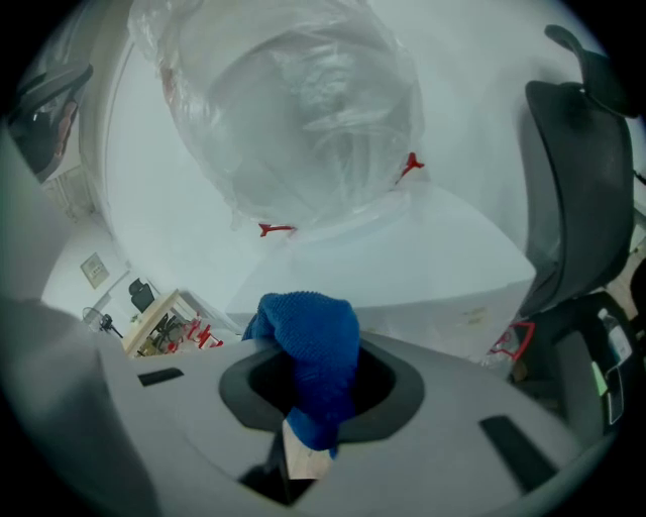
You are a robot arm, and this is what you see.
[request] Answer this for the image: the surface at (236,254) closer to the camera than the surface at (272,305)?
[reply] no
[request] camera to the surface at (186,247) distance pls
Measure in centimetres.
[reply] 61.5 centimetres
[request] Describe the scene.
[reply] A gripper holds a bunched blue cloth over a pale surface, with a clear plastic bag with red ties in front of it. A dark office chair stands on the right. A wooden desk and a fan are visible in the background on the left.
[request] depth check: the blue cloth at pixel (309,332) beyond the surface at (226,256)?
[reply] no
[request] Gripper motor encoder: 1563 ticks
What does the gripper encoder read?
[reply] The gripper motor encoder reads 1563 ticks.
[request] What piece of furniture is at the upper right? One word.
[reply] Chair
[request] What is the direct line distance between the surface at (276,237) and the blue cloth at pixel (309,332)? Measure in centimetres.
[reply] 38.3 centimetres
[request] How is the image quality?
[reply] The image is a bit soft and has strong fisheye distortion with dark corners.
